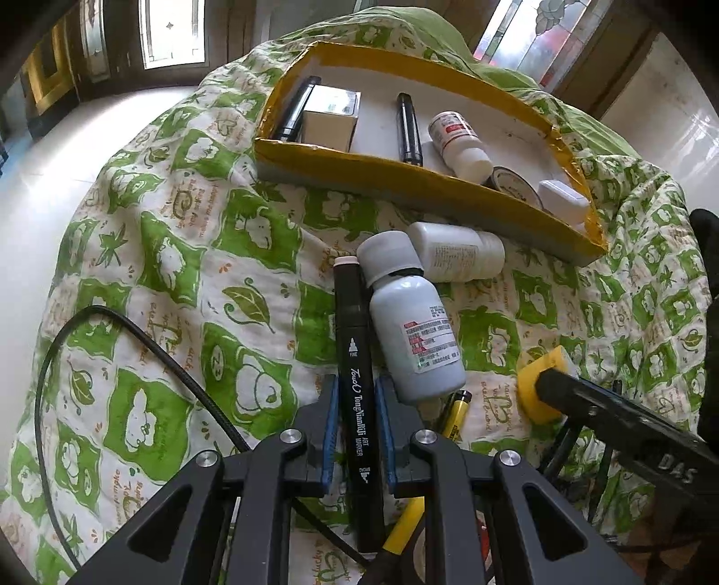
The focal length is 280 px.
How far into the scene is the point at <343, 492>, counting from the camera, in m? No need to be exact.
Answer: ~0.10 meters
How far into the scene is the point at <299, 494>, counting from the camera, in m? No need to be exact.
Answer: ~0.06 meters
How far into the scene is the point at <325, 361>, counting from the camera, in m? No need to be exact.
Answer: ~0.12 meters
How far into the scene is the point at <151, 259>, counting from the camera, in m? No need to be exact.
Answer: ~0.10 meters
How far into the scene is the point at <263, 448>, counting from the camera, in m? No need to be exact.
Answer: ~0.07 meters
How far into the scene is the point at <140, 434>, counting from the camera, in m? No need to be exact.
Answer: ~0.08 meters
